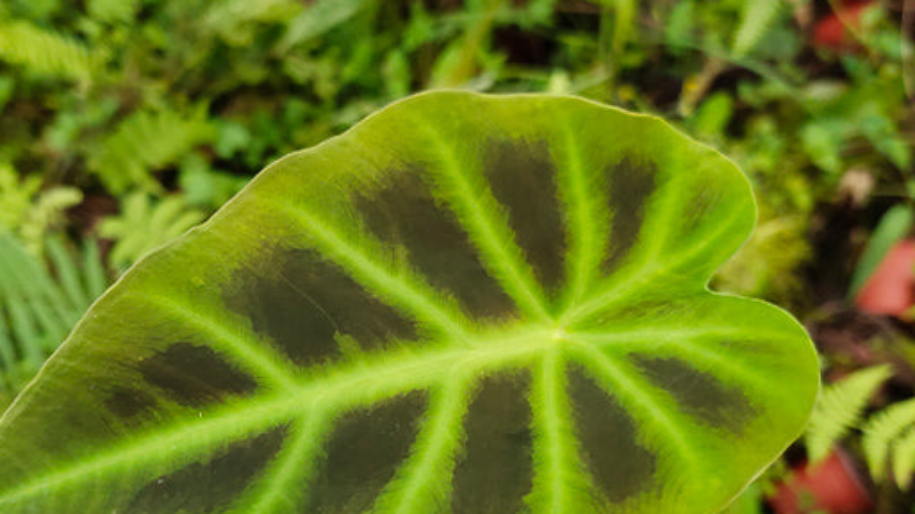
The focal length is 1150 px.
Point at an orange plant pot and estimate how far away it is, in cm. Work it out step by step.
Location: (823, 491)
Edge pixels: (769, 502), (864, 484)
Size in the image = sqrt((864 - 769)^2 + (502 - 484)^2) = 97 px
Actual size: about 5.1 cm
Distance = focal length * actual size / size in the image = 1150 * 5.1 / 97 = 60.5 cm
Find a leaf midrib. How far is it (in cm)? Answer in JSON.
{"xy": [309, 395], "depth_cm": 34.8}
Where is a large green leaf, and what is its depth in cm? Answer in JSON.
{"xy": [411, 372], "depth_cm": 35.8}
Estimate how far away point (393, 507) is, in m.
0.34
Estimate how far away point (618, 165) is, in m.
0.35
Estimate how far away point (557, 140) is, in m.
0.35
